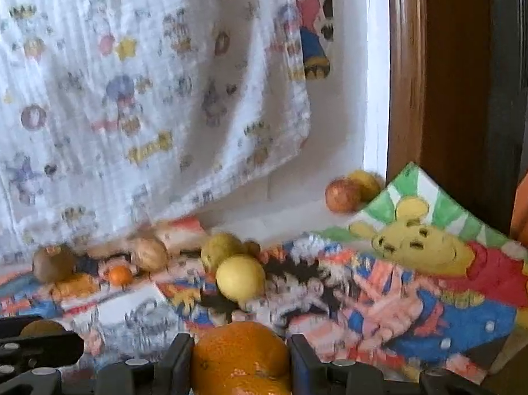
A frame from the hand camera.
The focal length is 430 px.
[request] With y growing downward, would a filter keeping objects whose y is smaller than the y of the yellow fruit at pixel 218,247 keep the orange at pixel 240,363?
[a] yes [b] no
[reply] [b] no
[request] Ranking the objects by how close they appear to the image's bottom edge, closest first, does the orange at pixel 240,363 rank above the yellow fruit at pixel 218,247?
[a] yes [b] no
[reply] [a] yes
